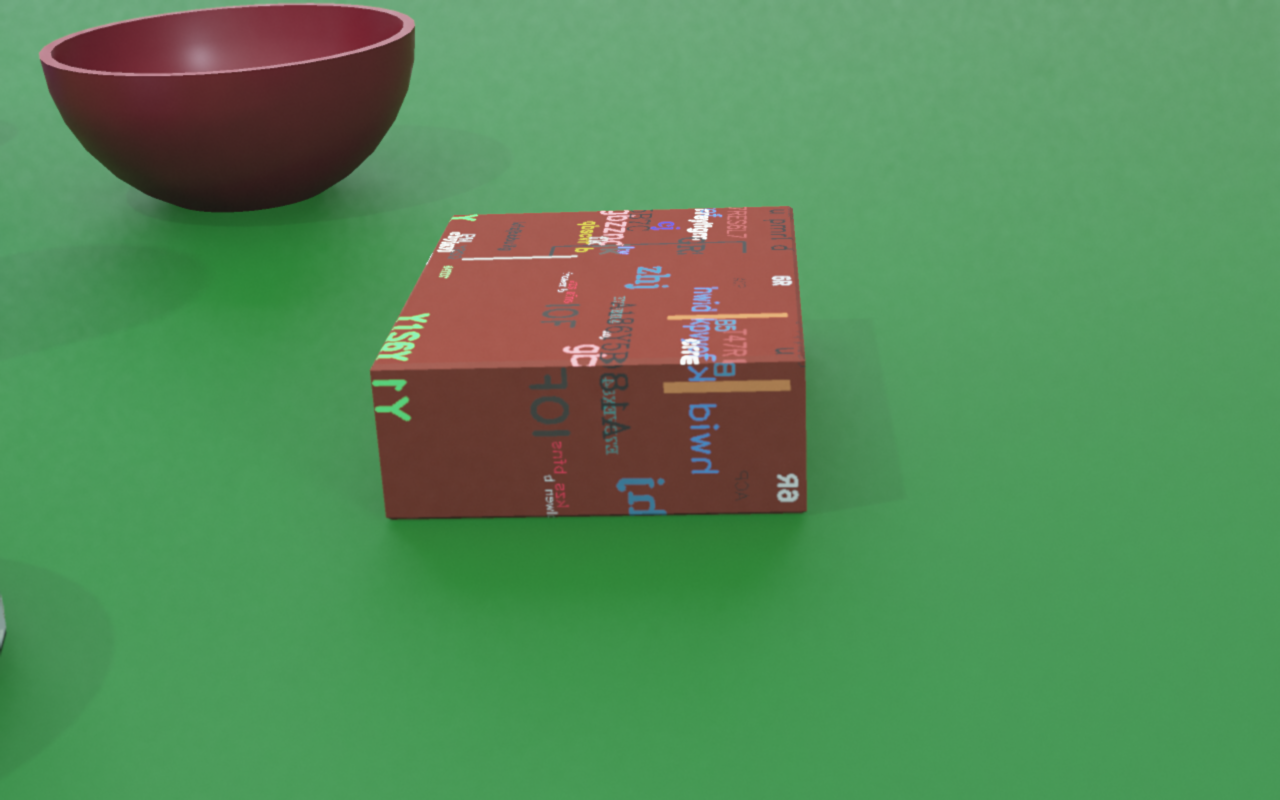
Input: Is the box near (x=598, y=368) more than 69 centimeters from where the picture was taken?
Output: no
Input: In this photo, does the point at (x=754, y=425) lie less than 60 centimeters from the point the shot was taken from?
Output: yes
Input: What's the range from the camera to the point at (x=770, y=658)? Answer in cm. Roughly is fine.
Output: 25
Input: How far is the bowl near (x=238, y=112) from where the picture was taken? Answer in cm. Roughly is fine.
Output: 45
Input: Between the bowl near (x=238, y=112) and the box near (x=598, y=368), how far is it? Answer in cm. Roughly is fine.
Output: 20
